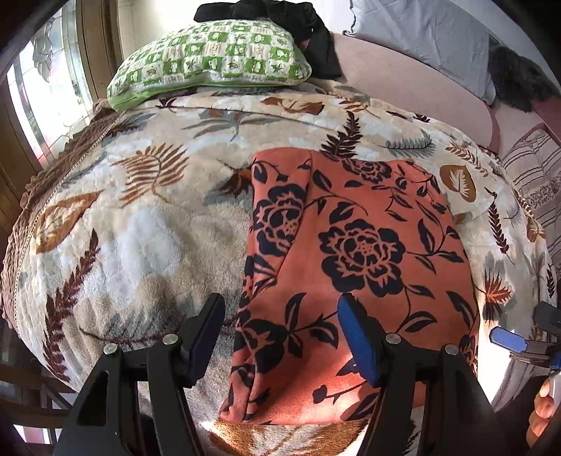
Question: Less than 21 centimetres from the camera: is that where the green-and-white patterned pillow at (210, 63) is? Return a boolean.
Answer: False

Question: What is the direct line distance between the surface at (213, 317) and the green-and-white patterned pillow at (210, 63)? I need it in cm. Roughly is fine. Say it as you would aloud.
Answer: Forty-nine centimetres

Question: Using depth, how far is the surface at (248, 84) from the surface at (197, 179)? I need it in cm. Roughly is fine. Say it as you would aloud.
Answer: Thirty-three centimetres

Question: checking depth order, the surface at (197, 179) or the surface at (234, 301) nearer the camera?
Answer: The surface at (234, 301)

